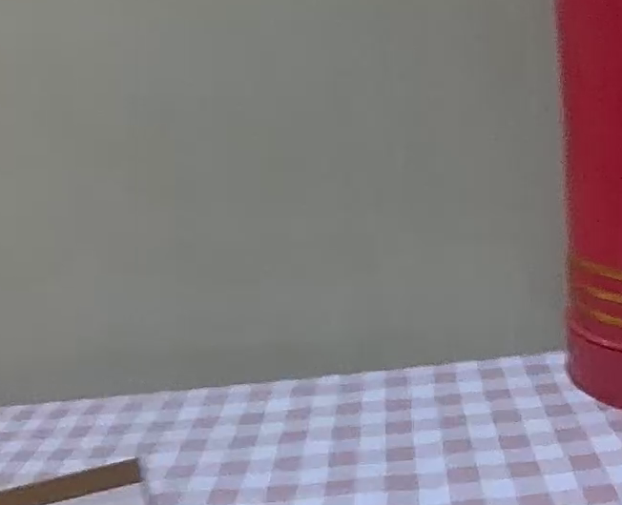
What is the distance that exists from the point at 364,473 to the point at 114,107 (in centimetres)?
31.4

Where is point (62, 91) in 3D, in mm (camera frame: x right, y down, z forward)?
(-186, -121, 497)

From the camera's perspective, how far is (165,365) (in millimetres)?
528

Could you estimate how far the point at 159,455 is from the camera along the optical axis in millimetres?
391

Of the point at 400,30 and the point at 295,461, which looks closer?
the point at 295,461

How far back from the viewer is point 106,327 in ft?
1.732

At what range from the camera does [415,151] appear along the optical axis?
474 mm

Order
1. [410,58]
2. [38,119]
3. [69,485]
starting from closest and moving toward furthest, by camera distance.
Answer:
1. [69,485]
2. [410,58]
3. [38,119]

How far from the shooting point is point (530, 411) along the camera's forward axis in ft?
1.233

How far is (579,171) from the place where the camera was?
0.372m

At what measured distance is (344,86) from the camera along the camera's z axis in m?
0.473

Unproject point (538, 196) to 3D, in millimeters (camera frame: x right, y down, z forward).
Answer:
(153, -40, 469)

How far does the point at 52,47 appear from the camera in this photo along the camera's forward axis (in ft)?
1.614

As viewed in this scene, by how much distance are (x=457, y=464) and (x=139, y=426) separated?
20.7 cm

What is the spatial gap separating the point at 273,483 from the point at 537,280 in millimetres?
244

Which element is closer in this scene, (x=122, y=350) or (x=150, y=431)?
(x=150, y=431)

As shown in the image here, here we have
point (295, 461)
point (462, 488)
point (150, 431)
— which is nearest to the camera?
point (462, 488)

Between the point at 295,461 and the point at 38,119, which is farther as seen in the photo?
the point at 38,119

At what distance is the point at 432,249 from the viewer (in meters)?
0.486

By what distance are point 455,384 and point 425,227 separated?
11.4cm

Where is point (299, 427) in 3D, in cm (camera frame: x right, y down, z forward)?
(-0.8, 9.9, 40.0)

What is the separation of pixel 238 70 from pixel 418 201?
15.4 centimetres

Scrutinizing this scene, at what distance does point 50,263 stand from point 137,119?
128 mm
